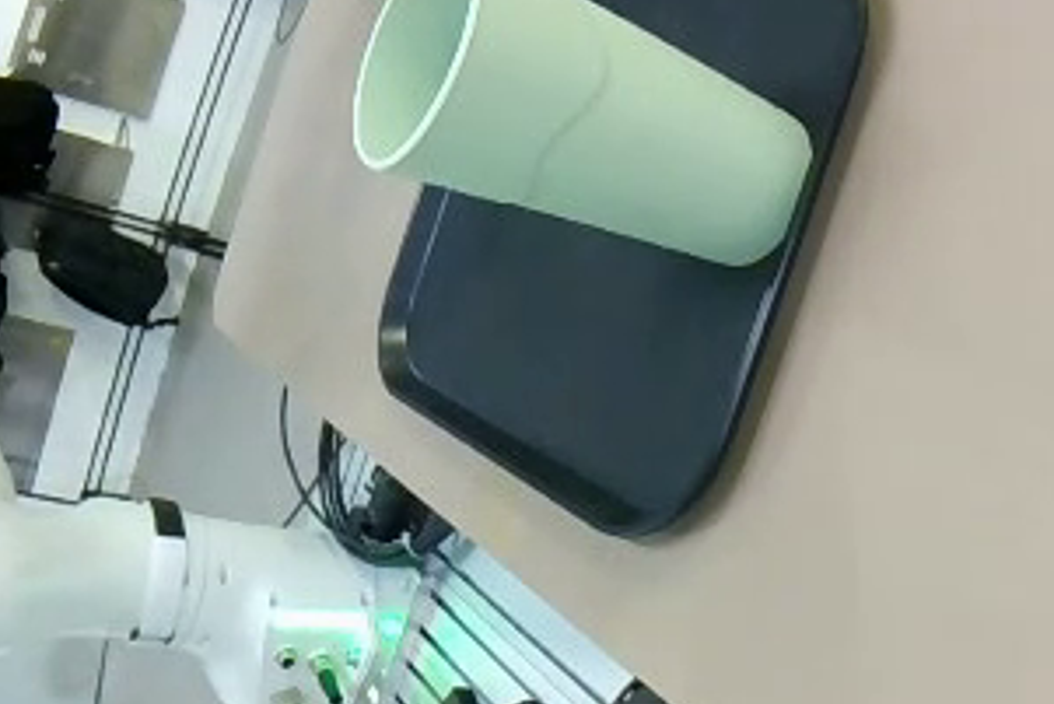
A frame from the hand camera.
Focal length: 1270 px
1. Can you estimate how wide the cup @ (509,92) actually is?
7.1 cm
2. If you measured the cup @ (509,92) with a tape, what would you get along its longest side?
16.9 cm
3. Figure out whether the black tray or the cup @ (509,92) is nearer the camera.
the cup
